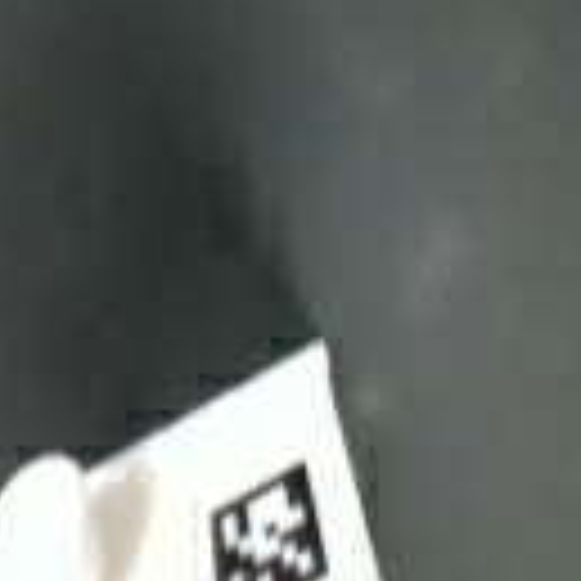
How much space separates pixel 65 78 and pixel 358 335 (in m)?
0.07

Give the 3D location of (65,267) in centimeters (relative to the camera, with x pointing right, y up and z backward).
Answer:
(-4.5, 0.3, -14.3)

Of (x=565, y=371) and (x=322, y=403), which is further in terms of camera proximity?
(x=565, y=371)

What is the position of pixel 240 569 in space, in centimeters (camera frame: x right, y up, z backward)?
(-0.9, -2.9, -13.0)

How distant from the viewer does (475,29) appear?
0.15 metres

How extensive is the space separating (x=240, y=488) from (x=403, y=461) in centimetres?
4.9

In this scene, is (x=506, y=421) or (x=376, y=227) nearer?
(x=376, y=227)

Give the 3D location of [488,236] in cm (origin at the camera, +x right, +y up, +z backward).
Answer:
(4.4, 0.7, -16.1)

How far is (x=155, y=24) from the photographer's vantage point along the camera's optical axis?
0.13 m

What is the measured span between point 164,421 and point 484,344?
2.94 inches

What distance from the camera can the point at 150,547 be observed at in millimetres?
139

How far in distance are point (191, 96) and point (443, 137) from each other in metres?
0.05

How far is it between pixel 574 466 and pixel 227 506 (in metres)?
0.10

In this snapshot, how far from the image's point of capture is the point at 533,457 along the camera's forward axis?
0.591 feet

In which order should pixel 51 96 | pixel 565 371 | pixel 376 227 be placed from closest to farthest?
pixel 51 96 < pixel 376 227 < pixel 565 371

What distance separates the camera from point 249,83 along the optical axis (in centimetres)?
14.0

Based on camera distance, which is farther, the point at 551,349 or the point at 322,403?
the point at 551,349

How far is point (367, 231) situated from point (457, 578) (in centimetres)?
6.5

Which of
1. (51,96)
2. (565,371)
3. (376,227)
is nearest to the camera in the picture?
(51,96)

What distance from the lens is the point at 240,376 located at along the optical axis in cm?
15.7

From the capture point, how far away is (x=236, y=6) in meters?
0.14

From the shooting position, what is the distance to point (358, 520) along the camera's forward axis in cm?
12.9

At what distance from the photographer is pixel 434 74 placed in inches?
5.81
